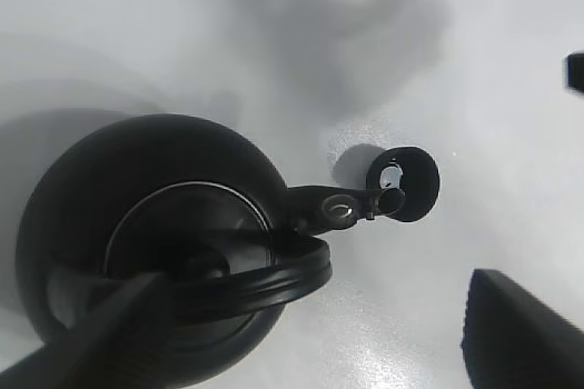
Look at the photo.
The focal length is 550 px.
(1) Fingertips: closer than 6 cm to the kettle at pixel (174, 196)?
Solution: No.
